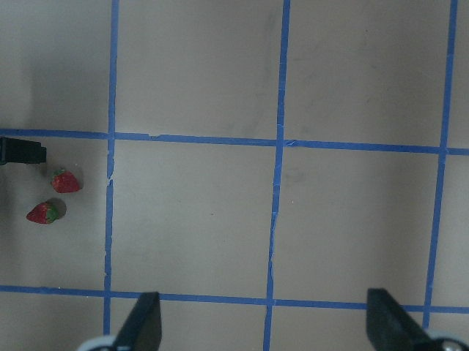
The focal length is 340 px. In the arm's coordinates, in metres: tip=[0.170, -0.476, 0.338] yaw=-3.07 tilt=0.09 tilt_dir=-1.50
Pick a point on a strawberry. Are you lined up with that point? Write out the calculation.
Strawberry: pixel (64, 182)
Where the gripper would land: (246, 214)
Offset right in the picture ≈ -0.253 m
Offset up in the picture ≈ 0.053 m
Picture right, in the arm's axes = (cos(yaw), sin(yaw)) = (cos(-3.07), sin(-3.07)) = (-0.997, -0.072)
Picture up, in the arm's axes = (-sin(yaw), cos(yaw)) = (0.072, -0.997)
Move = offset right * picture right + offset up * picture up = -0.253 * (-0.997, -0.072) + 0.053 * (0.072, -0.997) = (0.256, -0.035) m
New position = tip + move = (0.170, -0.476) + (0.256, -0.035) = (0.426, -0.511) m
Length of the move = sqrt(0.256^2 + (-0.035)^2) = 0.258 m
Lined up (within 0.02 m)? 0.258 >= 0.02, so no
